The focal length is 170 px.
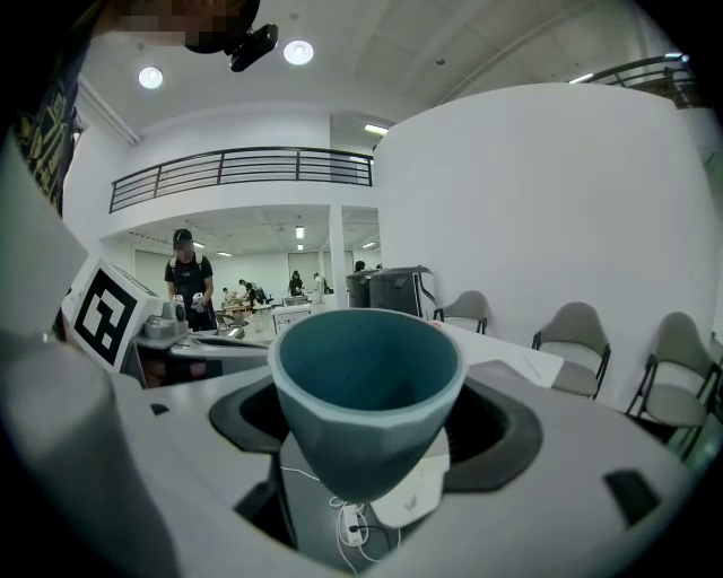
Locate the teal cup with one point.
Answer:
(365, 395)

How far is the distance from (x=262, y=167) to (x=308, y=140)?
3.750 ft

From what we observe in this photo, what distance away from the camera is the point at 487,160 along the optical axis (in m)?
1.15

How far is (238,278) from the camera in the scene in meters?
5.38

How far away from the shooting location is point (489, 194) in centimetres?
122.2

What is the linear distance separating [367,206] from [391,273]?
2.03m

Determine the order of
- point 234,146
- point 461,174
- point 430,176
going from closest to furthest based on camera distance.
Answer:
point 461,174, point 430,176, point 234,146

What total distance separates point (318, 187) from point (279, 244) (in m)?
3.30

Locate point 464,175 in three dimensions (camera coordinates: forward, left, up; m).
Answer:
(1.407, -0.990, 1.097)

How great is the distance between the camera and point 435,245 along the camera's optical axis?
6.350 feet

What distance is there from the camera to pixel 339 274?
3.03 m

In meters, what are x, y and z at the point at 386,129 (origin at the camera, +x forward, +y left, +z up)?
(4.094, -0.624, 4.703)

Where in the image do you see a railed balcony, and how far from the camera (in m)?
(244, 169), 2.356 m

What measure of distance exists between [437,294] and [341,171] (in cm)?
300.8

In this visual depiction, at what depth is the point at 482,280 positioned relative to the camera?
141.0 centimetres

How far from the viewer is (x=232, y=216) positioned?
8.948ft

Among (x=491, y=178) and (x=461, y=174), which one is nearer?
(x=491, y=178)

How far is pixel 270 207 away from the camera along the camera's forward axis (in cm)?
256.0

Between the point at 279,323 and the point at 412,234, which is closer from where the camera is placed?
the point at 412,234
